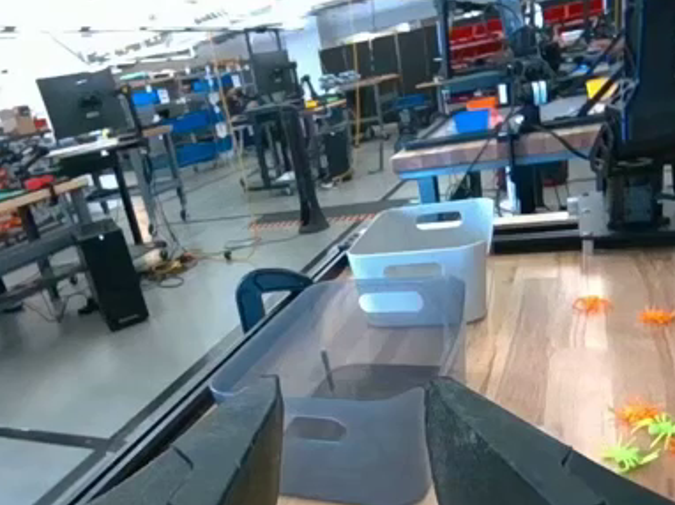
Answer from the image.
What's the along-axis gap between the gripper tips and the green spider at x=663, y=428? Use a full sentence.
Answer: Ignoring sideways offset, the green spider at x=663, y=428 is ahead of the fingertips along the gripper's pointing direction by 22.1 cm.
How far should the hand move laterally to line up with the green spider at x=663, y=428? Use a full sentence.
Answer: The left/right gap between the gripper fingers and the green spider at x=663, y=428 measures 21.8 cm right.
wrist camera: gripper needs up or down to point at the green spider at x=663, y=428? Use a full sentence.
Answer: To point right at the green spider at x=663, y=428, the image-frame shift for the gripper is down.
